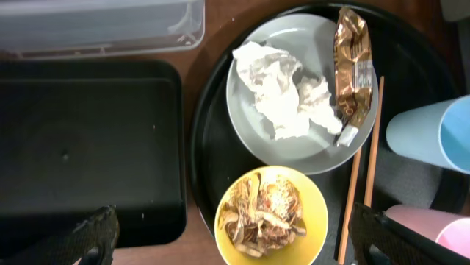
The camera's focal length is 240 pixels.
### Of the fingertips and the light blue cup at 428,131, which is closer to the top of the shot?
the light blue cup at 428,131

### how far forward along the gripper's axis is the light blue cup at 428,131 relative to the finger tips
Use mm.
147 mm

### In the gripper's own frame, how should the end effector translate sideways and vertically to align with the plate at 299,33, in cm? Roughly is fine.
right by 8 cm, up by 5 cm

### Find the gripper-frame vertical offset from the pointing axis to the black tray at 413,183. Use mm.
down by 130 mm

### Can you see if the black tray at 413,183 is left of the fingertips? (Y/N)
N

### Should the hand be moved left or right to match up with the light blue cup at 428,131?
right

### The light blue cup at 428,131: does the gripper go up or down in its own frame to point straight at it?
down

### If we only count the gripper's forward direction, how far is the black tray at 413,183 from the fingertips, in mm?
187 mm

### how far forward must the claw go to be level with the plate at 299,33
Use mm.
246 mm

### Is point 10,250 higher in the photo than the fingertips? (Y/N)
N

